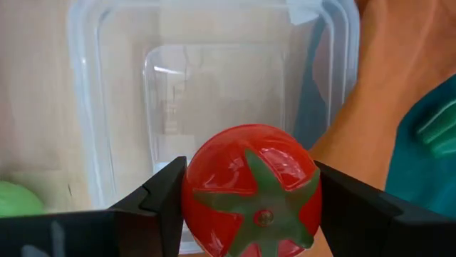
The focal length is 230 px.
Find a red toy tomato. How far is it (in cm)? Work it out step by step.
Pixel: (252, 188)
Edges: (182, 190), (320, 190)
Span in the image = 320 - 182 = 138 px
Real span ≈ 4.9 cm
Distance = focal length × real span / span in the image = 230 × 4.9 / 138 = 8.2 cm
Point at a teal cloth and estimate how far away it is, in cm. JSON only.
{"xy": [422, 175], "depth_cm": 24.2}
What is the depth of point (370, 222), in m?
0.068
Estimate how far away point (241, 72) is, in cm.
20.8
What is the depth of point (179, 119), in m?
0.209
